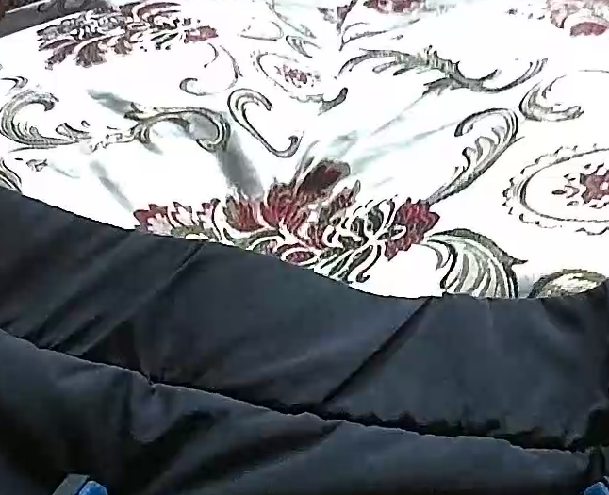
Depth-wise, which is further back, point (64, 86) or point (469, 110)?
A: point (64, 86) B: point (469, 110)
A
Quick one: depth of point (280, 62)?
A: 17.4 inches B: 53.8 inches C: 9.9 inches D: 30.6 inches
A
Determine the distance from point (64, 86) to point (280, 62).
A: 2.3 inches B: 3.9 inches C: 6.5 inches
C
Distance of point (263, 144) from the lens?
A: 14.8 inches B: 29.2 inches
A
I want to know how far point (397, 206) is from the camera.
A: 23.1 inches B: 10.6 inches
B
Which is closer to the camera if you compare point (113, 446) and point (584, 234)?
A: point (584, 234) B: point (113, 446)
B
